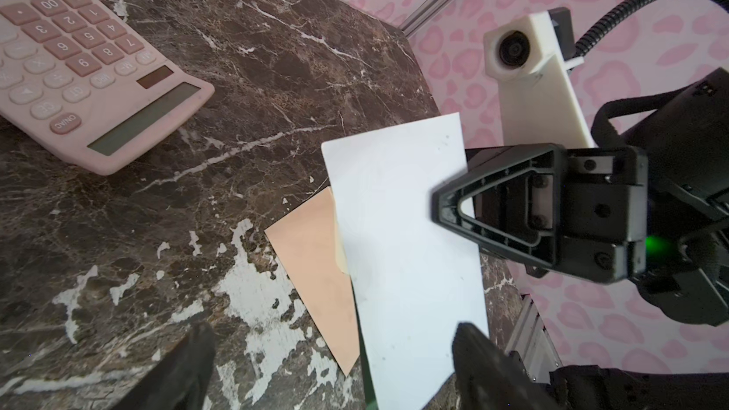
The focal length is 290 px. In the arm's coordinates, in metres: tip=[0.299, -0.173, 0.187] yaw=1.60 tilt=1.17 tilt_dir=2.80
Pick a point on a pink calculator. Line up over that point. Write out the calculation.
Pink calculator: at (42, 54)
Spot straight below the gripper: (164, 358)
Error right in the picture ~ -0.137 m
Error up in the picture ~ 0.174 m
Picture right, in the arm's axes = (cos(yaw), sin(yaw)) = (cos(1.60), sin(1.60)) = (-0.029, 1.000)
Picture up, in the arm's axes = (-sin(yaw), cos(yaw)) = (-1.000, -0.029)
Move = error right * picture right + error up * picture up = -0.137 * (-0.029, 1.000) + 0.174 * (-1.000, -0.029) = (-0.170, -0.142) m
Goal = tip + move = (0.299, -0.173) + (-0.170, -0.142) = (0.129, -0.315) m
Length of the move = sqrt((-0.170)**2 + (-0.142)**2) = 0.222 m
Lined up to begin with (within 0.02 m)? 0.222 >= 0.02, so no
